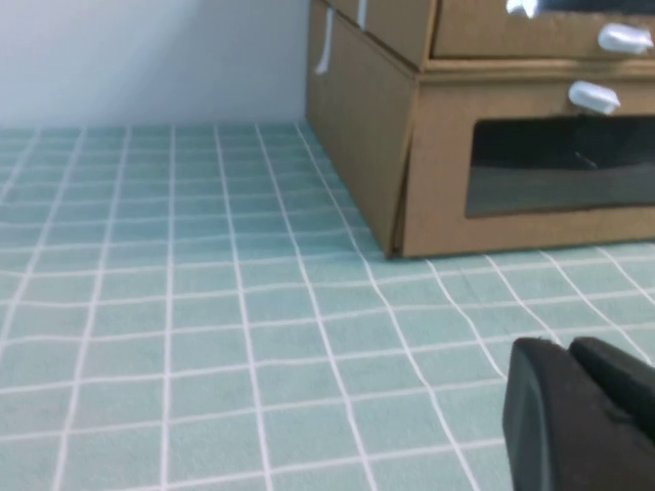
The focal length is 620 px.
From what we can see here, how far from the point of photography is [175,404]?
0.319 metres

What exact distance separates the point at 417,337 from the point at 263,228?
0.165 metres

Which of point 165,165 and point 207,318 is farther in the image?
point 165,165

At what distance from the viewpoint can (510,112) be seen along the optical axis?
420 mm

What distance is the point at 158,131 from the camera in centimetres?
65.6

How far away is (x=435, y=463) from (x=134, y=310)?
203 millimetres

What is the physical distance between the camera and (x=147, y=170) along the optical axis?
0.570 m

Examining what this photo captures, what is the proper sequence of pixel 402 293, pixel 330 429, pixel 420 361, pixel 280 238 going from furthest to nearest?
pixel 280 238
pixel 402 293
pixel 420 361
pixel 330 429

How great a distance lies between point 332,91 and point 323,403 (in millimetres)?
356

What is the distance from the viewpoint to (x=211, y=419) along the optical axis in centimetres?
31.2

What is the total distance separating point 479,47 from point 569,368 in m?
0.334

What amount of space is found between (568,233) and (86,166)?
1.377ft

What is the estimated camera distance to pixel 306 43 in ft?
2.263

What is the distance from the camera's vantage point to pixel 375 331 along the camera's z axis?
38.0 cm

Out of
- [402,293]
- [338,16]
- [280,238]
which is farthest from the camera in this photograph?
[338,16]

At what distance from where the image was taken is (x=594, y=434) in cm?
8.2

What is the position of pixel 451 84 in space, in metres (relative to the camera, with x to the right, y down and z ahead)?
(0.084, -0.109, 0.401)

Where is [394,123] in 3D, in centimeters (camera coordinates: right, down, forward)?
(5.1, -9.1, 43.2)

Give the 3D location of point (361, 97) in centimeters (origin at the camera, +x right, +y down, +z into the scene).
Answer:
(3.2, -12.6, 50.1)

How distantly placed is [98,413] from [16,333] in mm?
88

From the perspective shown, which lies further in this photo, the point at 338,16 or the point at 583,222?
the point at 338,16

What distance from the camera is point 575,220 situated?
1.570 feet

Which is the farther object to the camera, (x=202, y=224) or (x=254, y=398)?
(x=202, y=224)
